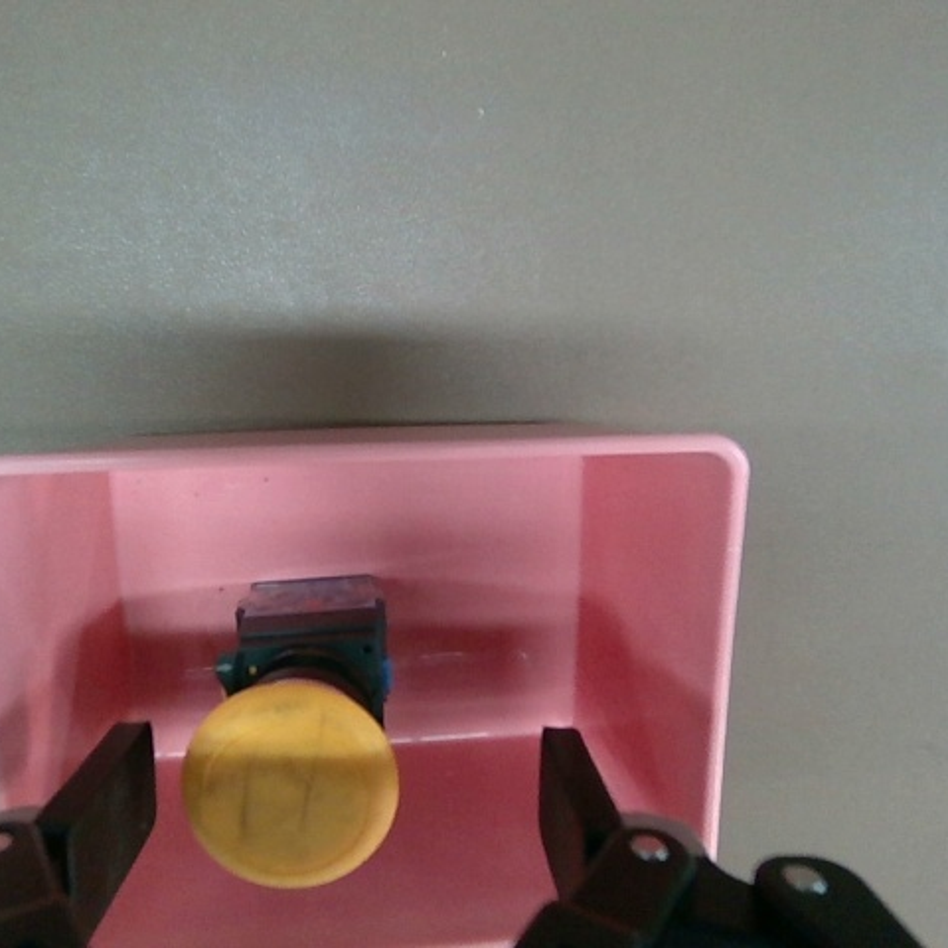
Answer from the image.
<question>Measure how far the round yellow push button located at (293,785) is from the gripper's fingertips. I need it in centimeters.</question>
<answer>3.4</answer>
